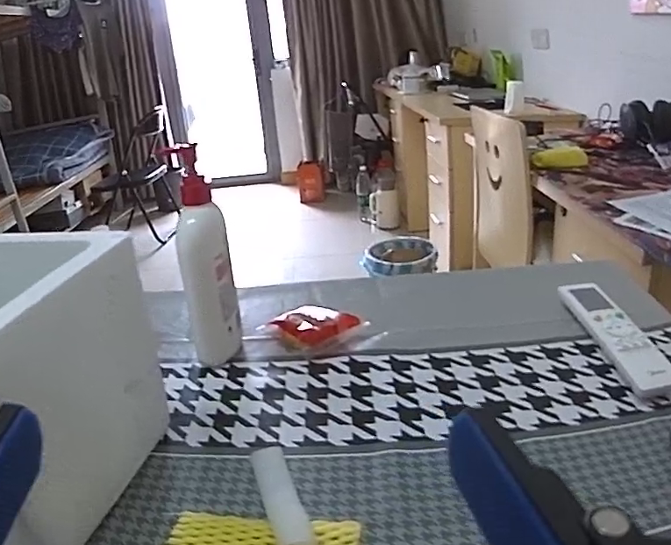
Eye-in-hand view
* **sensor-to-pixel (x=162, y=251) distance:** 2.9 meters.
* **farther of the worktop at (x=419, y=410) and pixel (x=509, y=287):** Pixel (x=509, y=287).
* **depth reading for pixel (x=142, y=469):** 0.4 meters.
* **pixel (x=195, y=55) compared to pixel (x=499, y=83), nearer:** Pixel (x=499, y=83).
